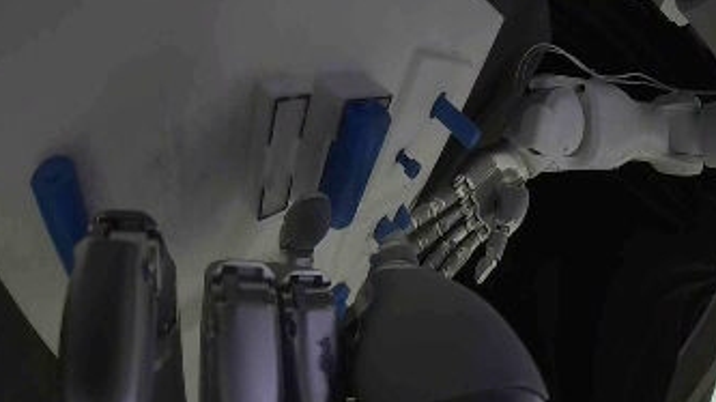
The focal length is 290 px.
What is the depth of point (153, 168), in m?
0.089
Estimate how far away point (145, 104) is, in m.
0.073
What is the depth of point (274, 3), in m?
0.085
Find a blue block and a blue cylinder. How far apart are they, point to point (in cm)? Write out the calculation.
Blue block: pixel (364, 125), depth ≈ 12.9 cm
Blue cylinder: pixel (444, 110), depth ≈ 20.5 cm
Gap in the image plane ≈ 7.6 cm
Depth gap = 20.5 - 12.9 = 7.6 cm
Straight-line distance = √(gap in the image plane² + depth gap²) = √(7.6² + 7.6²) = 10.7 cm
